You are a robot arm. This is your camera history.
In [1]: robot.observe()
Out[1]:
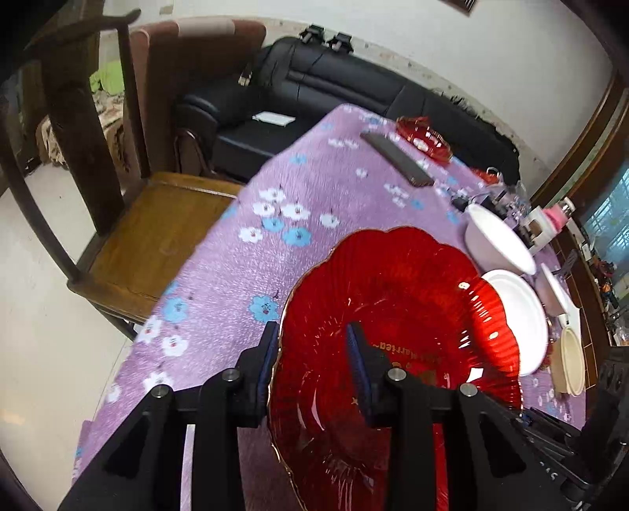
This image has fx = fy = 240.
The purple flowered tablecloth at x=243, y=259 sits 19 centimeters from the camera.
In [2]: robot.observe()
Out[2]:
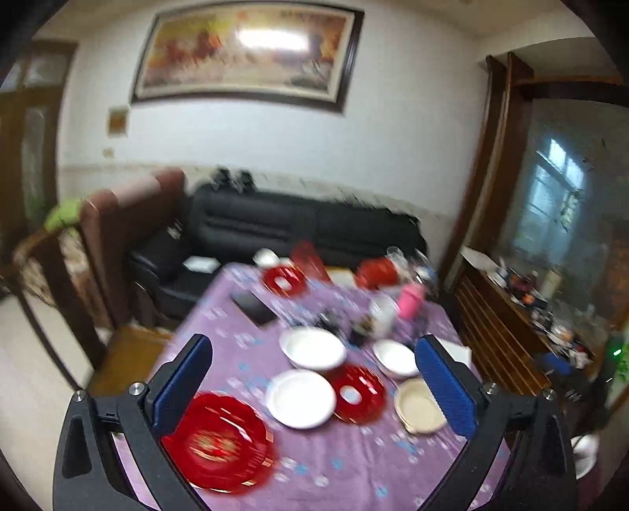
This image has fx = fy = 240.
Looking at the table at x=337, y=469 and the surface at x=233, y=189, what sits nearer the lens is the table at x=337, y=469.
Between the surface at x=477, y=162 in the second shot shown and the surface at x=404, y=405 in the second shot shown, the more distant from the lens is the surface at x=477, y=162 in the second shot shown.
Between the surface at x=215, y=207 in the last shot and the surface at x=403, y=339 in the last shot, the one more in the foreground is the surface at x=403, y=339 in the last shot.
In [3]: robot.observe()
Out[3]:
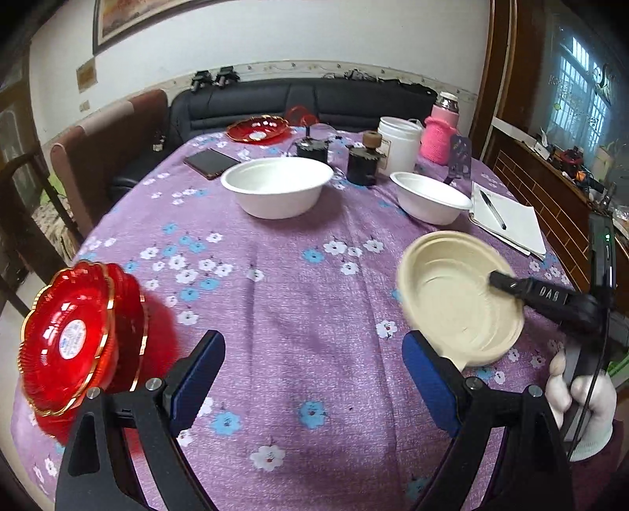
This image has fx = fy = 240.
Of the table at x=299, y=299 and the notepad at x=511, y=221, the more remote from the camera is the notepad.
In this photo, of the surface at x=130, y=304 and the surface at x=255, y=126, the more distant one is the surface at x=255, y=126.
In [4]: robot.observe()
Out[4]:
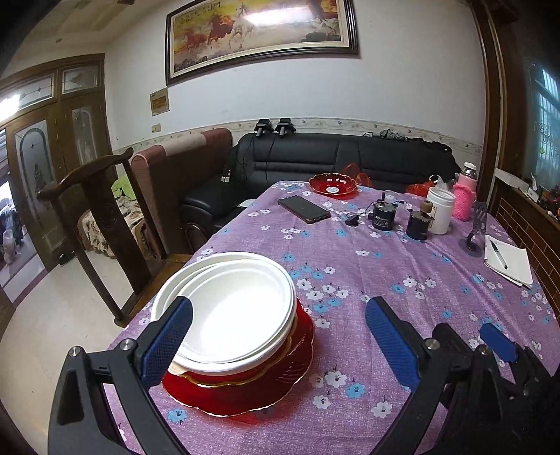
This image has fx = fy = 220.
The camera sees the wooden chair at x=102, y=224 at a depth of 54 centimeters.
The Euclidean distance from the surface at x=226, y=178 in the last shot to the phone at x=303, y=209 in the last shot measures 118 centimeters.
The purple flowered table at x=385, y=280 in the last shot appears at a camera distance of 35 centimeters.
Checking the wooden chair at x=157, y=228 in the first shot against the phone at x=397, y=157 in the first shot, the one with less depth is the phone.
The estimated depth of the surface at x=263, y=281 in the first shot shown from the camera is 18 centimeters.
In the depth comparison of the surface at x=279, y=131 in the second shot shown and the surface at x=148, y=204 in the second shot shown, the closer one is the surface at x=148, y=204 in the second shot shown.
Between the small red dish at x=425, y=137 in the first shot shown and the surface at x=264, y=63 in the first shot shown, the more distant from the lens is the surface at x=264, y=63 in the first shot shown.
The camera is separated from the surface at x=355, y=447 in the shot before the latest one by 15 centimeters.
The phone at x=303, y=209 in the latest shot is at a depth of 59 centimeters.
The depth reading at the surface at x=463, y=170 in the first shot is 51 centimeters.
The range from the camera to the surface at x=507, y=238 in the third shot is 32 centimeters.
